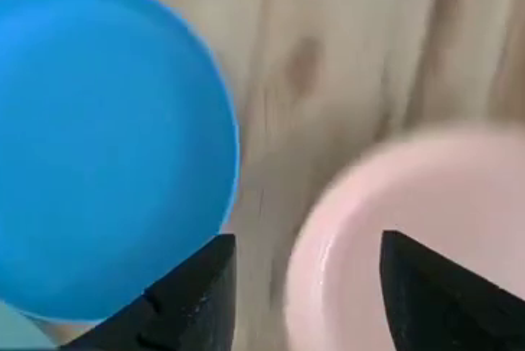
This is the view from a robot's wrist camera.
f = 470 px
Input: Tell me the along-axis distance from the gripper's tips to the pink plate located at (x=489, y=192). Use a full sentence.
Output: For the fingertips to be even with the pink plate, the arm must advance 14 centimetres.
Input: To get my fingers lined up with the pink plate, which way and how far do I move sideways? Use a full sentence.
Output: Seen from the wrist camera, the pink plate is offset from the fingertips by 11 centimetres to the right.
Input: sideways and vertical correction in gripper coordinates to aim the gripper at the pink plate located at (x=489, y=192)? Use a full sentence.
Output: The sideways and vertical offset from the gripper's axis to the pink plate located at (x=489, y=192) is 11 centimetres to the right and 5 centimetres down.
